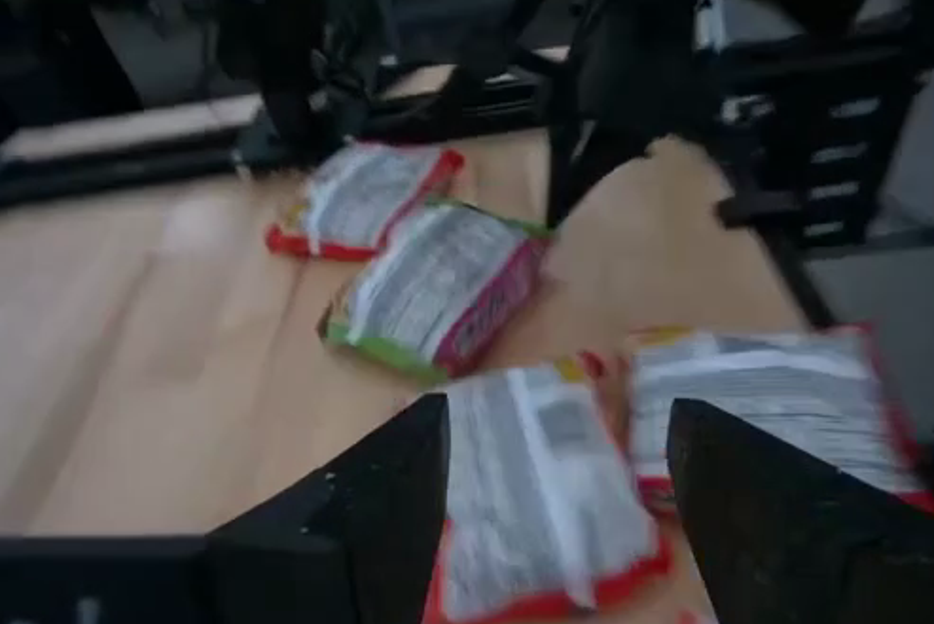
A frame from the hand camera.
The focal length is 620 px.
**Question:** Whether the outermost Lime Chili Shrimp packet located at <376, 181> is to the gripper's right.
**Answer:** no

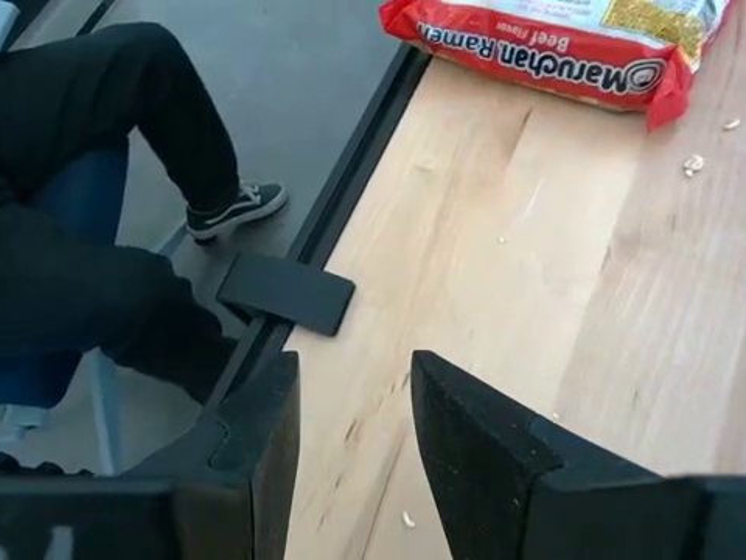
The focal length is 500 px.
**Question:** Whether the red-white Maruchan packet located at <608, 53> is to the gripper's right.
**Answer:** yes

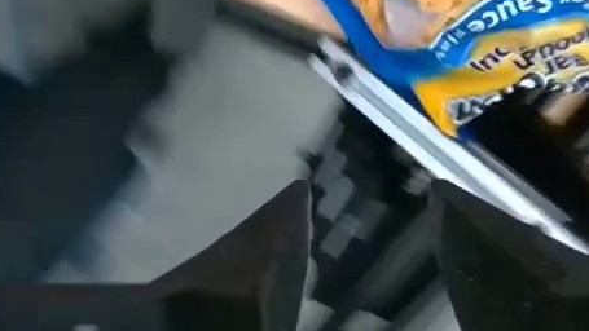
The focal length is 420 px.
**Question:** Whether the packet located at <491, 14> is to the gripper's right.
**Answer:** yes

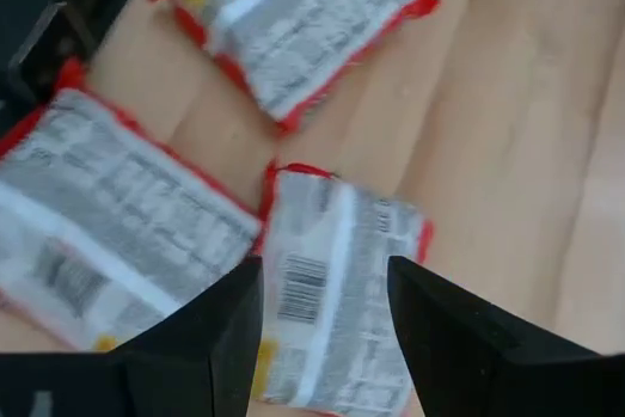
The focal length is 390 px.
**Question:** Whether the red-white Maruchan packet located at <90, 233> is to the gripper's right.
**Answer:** no

